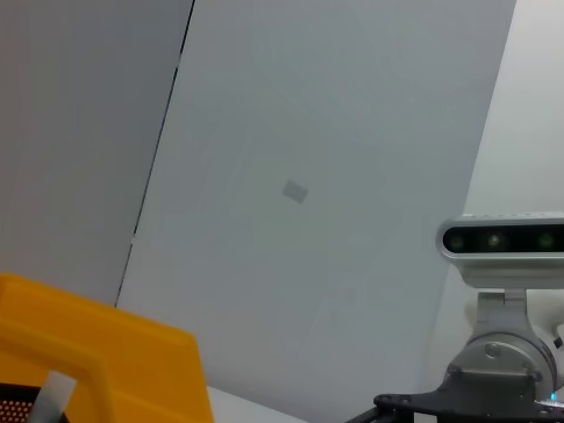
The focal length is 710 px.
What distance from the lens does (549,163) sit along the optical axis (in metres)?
1.826

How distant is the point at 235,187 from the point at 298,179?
0.280ft

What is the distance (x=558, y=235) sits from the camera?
15.49 inches

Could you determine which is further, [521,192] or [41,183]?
[521,192]

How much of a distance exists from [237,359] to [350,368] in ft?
0.482

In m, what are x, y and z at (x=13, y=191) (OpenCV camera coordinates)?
(-0.261, -0.020, 0.679)

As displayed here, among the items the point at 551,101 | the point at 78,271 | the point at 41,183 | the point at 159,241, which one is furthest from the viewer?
the point at 551,101

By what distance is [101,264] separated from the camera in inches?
35.03

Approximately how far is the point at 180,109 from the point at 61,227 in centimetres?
26.3

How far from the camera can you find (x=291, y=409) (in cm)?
91.9

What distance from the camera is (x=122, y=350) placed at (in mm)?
566

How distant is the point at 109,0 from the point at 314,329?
18.54 inches

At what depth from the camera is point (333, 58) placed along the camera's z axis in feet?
3.028

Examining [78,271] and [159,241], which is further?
[159,241]

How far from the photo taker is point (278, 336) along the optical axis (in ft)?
3.035

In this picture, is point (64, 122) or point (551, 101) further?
point (551, 101)

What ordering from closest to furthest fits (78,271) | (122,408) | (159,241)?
1. (122,408)
2. (78,271)
3. (159,241)

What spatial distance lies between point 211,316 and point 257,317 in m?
0.064

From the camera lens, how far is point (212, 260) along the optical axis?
0.946m

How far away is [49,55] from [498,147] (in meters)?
1.406

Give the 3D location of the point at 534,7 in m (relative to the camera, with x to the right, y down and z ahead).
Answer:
(0.637, -0.518, 1.837)

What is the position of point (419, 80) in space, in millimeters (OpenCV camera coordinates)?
(173, -166, 905)

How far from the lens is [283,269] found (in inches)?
36.51
